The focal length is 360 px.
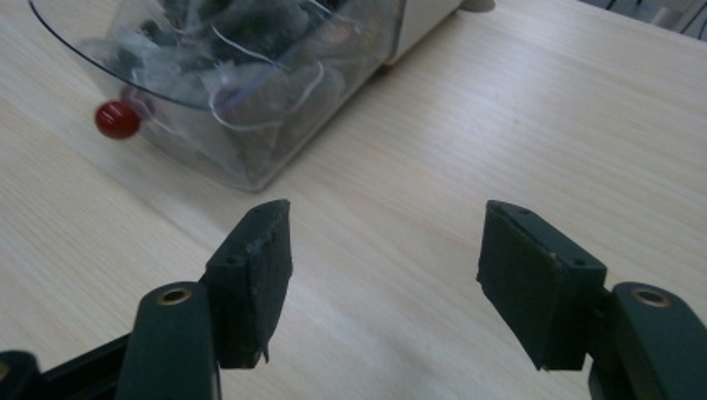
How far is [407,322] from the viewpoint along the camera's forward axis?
15.1 centimetres

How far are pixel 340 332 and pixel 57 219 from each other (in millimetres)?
140

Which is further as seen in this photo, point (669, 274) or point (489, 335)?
point (669, 274)

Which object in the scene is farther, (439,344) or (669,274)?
(669,274)

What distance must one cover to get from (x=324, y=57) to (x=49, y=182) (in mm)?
149

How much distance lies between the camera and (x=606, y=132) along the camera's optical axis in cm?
23.2

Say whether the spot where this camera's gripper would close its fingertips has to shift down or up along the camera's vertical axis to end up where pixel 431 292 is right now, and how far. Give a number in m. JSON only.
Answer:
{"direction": "down", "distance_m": 0.032}

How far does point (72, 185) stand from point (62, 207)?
1.3cm

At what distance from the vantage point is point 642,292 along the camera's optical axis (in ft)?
0.212

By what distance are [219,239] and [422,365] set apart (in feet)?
0.339

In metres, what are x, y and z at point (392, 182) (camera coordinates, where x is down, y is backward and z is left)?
(-0.010, -0.193, -0.022)

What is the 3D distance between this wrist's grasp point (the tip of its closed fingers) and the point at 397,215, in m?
0.070

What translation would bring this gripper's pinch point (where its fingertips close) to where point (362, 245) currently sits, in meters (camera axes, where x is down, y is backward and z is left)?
(0.013, -0.057, 0.004)

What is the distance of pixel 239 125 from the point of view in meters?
0.138

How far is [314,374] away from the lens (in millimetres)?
137

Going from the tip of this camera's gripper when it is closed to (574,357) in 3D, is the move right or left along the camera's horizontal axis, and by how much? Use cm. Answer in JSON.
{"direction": "right", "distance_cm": 3.6}

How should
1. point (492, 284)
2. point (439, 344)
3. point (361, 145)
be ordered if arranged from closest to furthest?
point (492, 284), point (439, 344), point (361, 145)

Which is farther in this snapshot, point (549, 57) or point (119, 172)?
point (549, 57)

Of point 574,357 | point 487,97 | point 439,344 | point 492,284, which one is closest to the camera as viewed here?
point 574,357

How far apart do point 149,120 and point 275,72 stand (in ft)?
0.212

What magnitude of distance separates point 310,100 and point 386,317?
0.344 ft

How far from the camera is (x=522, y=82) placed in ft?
0.839

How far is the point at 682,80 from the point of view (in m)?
0.274

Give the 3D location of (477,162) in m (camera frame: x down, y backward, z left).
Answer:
(-0.022, -0.206, -0.072)

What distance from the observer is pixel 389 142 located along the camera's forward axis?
21.0 centimetres

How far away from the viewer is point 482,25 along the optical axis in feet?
0.984

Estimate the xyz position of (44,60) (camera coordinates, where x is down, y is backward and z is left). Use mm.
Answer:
(-90, -231, 198)
